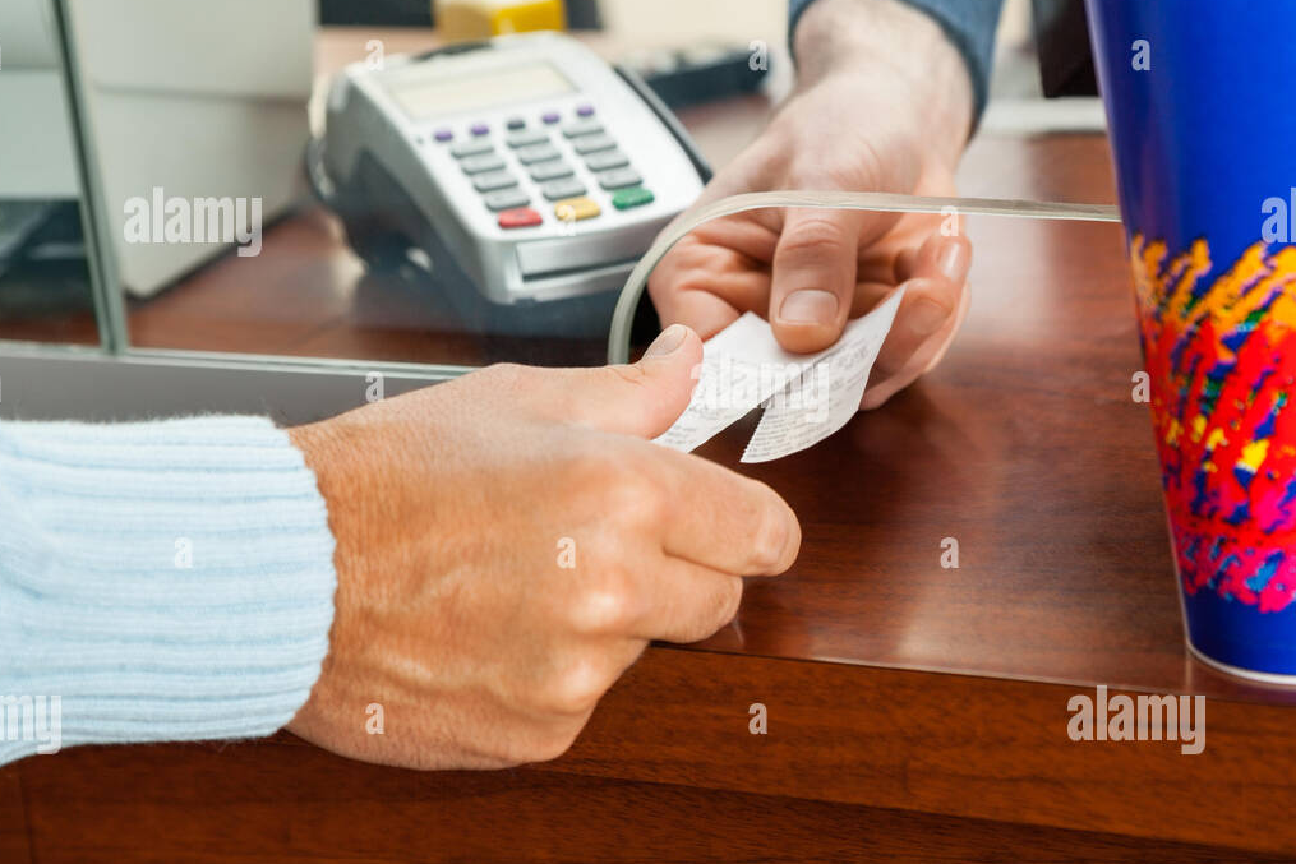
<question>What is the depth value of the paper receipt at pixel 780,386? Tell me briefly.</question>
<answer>About 63.0 cm.</answer>
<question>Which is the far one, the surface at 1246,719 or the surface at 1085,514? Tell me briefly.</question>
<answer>The surface at 1085,514.</answer>
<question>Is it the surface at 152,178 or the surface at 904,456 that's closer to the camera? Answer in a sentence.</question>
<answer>The surface at 904,456 is closer to the camera.</answer>
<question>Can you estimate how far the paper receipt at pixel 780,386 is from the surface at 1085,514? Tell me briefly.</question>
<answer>About 8.6 cm, straight-line.</answer>
